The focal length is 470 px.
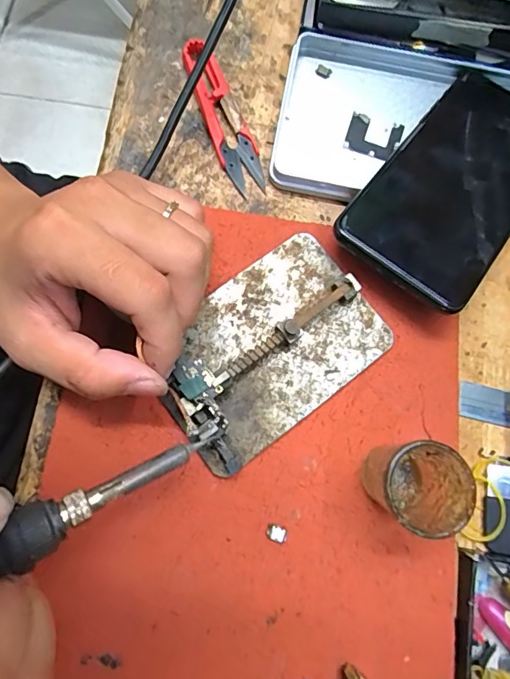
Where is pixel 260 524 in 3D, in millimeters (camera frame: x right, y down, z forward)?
(2, 88, 237)

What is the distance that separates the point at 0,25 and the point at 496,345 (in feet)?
4.094

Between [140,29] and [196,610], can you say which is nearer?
[196,610]

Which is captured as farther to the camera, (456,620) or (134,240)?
(456,620)

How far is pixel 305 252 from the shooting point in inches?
10.12

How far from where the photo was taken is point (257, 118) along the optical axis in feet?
0.911

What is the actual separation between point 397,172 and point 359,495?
0.562ft

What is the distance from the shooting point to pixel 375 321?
9.96 inches

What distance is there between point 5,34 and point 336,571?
1267 millimetres

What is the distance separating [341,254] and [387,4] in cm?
15.2

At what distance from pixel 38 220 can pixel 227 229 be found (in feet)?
0.364

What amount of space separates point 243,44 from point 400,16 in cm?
9.6

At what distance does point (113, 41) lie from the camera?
102.4 centimetres

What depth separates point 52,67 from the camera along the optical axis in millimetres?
1012

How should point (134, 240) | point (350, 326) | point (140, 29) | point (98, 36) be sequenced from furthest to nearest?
point (98, 36)
point (140, 29)
point (350, 326)
point (134, 240)

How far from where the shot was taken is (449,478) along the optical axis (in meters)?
0.215

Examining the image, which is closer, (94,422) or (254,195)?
(94,422)

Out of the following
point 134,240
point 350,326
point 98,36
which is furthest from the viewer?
point 98,36

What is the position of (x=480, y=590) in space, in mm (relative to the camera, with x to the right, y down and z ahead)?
(108, 119, 241)

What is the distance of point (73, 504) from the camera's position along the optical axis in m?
0.179

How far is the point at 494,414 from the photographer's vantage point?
0.846ft

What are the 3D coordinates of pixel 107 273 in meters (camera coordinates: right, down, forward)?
(-0.057, -0.026, 0.176)

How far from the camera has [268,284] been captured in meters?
0.253
